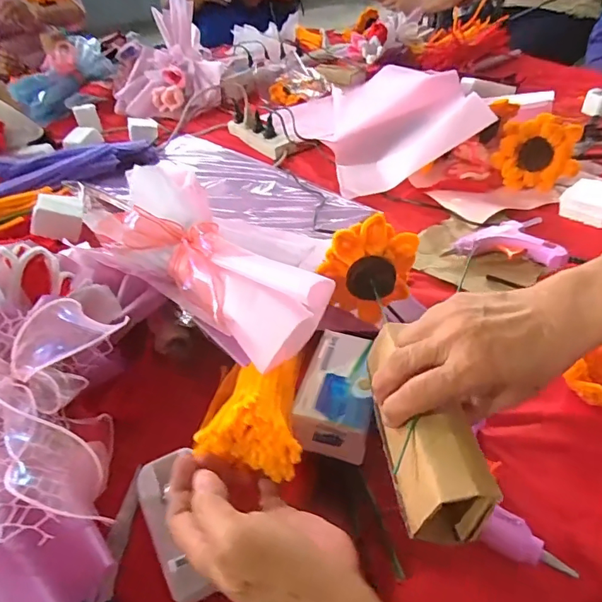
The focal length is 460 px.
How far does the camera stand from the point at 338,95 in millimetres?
1097

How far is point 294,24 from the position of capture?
4.922 feet

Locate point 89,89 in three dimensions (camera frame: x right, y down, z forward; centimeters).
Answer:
(-58.3, -58.5, 127.5)

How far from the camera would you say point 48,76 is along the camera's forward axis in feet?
3.746

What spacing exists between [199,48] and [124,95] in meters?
0.247

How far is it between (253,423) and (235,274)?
162 millimetres

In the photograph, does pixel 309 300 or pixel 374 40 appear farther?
pixel 374 40

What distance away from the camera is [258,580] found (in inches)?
8.83

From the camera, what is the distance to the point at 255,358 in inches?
15.22

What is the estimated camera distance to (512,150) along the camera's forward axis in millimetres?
695

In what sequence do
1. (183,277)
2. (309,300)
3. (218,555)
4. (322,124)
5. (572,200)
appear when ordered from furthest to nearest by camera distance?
(322,124) > (572,200) > (183,277) > (309,300) > (218,555)

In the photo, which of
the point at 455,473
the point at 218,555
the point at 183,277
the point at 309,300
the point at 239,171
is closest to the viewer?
the point at 218,555

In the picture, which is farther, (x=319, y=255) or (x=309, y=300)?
(x=319, y=255)

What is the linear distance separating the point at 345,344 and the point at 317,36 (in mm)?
1279

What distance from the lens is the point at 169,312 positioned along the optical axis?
1.628ft

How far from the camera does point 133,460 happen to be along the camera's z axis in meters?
0.433

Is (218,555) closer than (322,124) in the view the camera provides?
Yes

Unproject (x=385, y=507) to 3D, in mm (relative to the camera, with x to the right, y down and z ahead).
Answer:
(67, 164, 368)

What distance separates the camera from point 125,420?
0.444 metres

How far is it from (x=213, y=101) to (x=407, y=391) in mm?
940

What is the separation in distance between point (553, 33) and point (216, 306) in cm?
155.5

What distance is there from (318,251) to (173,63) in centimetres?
83.5

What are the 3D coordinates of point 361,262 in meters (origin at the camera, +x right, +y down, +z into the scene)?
(0.061, -0.039, 0.459)
